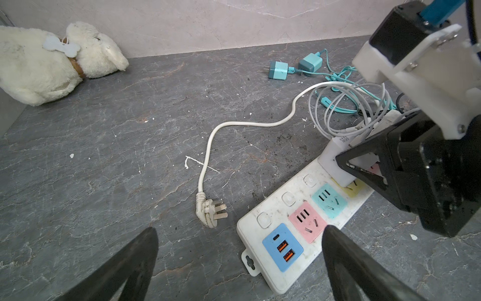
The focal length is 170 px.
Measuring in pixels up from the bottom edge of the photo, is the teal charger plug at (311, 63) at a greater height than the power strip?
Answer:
Yes.
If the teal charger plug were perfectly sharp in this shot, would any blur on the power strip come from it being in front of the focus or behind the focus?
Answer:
In front of the focus.
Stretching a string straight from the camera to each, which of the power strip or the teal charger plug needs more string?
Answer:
The teal charger plug.
